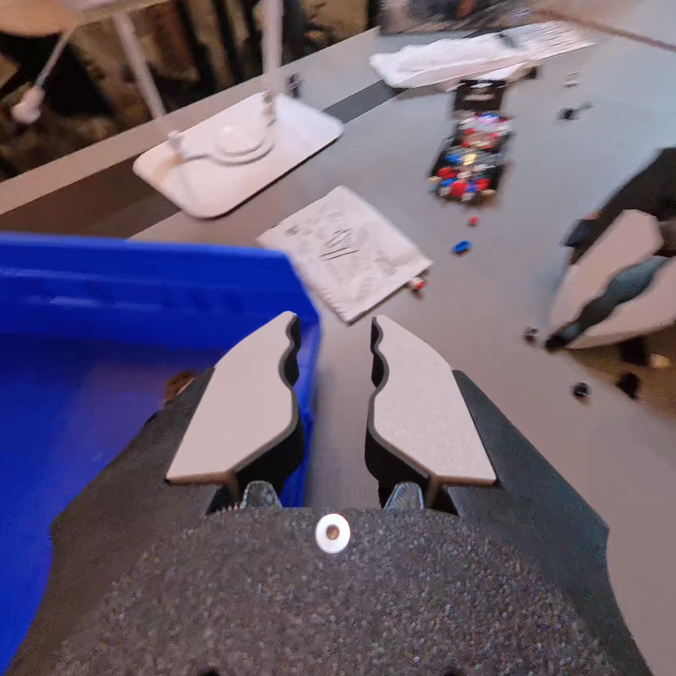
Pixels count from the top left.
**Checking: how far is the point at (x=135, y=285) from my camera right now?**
176 mm

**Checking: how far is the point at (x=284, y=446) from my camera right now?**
69 mm

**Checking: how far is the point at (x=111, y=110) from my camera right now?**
1744 mm

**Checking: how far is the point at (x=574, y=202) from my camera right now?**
296 mm

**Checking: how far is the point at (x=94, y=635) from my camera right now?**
38 mm

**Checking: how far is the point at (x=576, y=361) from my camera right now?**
220 mm

